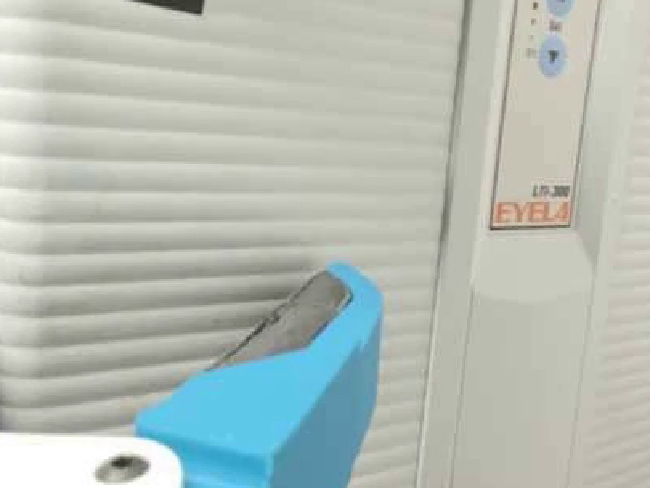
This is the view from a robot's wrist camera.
* **the spot at pixel column 540, row 435 depth (from camera):** 18.6 cm
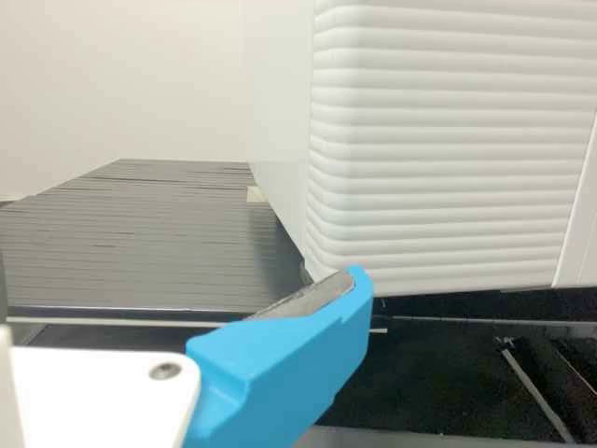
* **the spot at pixel column 239, row 19 depth (from camera):** 56.8 cm
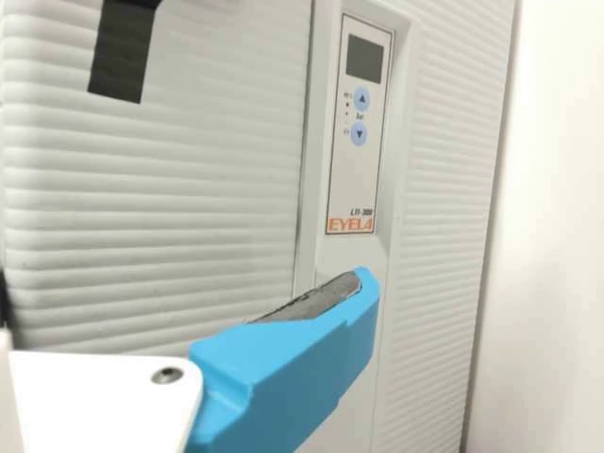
* **the spot at pixel column 368, row 253 depth (from camera):** 20.4 cm
